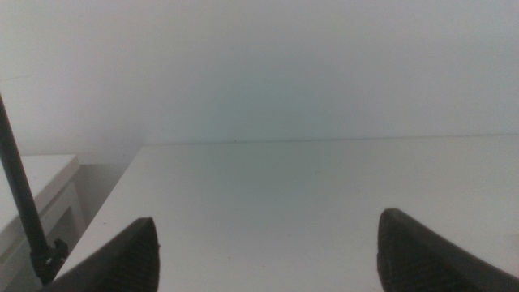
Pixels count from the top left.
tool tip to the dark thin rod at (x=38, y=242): 448 millimeters
